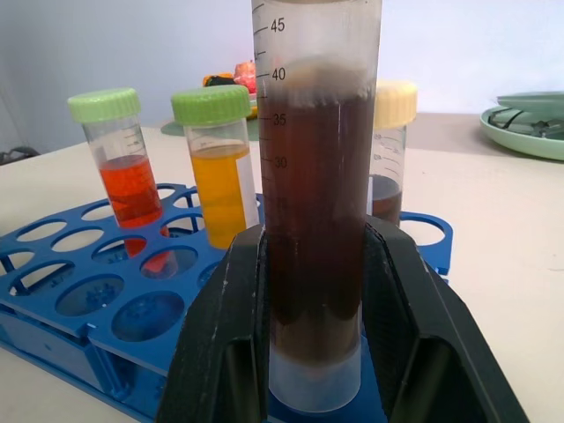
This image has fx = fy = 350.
What is the true 3D distance from the surface at [327, 293] to the brown tube at [317, 220]? Answer: 0.019 m or so.
Not the pixel distance, the real one: how far is the surface at [132, 298] from the surface at [508, 51]? Answer: Around 0.586 m, point to point.
Which is further into the scene, the brown tube at [317, 220] or the surface at [72, 223]? Answer: The surface at [72, 223].
hey which is further back, the surface at [410, 118] or the surface at [508, 51] Answer: The surface at [508, 51], by depth.
What distance separates the surface at [63, 317] from the camera? Answer: 0.138 m, roughly.
